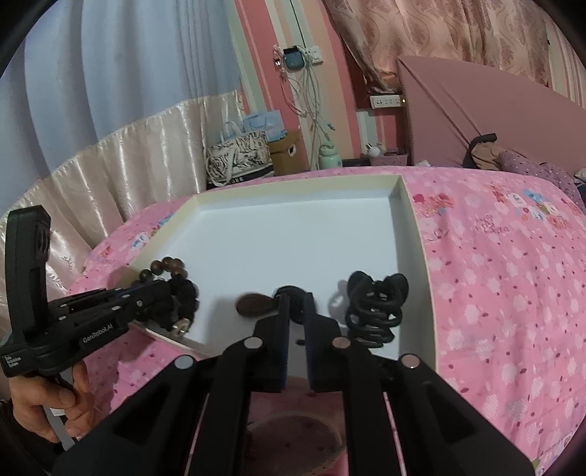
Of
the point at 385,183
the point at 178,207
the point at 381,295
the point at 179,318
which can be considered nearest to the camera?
the point at 381,295

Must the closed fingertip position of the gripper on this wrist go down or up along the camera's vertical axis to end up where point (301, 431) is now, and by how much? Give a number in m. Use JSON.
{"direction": "down", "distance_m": 0.081}

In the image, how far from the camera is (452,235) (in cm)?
19.1

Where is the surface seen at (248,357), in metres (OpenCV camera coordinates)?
(-0.015, 0.038, 0.065)

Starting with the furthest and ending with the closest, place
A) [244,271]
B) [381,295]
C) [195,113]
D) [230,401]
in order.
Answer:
1. [195,113]
2. [244,271]
3. [381,295]
4. [230,401]

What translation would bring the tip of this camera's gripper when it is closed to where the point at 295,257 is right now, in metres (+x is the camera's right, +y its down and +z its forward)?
(0.000, -0.019, 0.101)

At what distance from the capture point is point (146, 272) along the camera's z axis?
247 mm

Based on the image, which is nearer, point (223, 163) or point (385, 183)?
point (385, 183)

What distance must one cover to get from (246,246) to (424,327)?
205mm

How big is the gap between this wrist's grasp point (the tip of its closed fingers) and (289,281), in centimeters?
7.7

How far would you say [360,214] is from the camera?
259mm

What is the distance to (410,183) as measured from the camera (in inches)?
11.01

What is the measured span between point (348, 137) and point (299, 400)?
1.114 m

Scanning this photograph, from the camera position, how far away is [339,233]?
24.1 centimetres

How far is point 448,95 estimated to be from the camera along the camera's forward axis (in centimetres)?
66.1

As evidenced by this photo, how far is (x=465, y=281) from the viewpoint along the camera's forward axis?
0.150m

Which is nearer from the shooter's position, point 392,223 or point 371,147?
point 392,223

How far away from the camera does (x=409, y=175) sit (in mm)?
291

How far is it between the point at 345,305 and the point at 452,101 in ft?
3.471

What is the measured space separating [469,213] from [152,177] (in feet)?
2.448

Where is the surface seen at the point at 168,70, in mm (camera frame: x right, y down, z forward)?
(-377, -511, 458)

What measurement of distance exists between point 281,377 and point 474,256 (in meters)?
0.207

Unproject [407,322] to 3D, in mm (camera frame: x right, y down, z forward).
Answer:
(83, 60, 142)

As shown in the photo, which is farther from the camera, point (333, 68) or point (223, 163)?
point (333, 68)

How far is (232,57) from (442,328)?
126.1 cm

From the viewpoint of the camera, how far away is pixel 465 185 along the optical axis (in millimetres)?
241

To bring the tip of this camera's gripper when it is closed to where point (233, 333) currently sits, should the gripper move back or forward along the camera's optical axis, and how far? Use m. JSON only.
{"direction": "forward", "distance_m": 0.044}
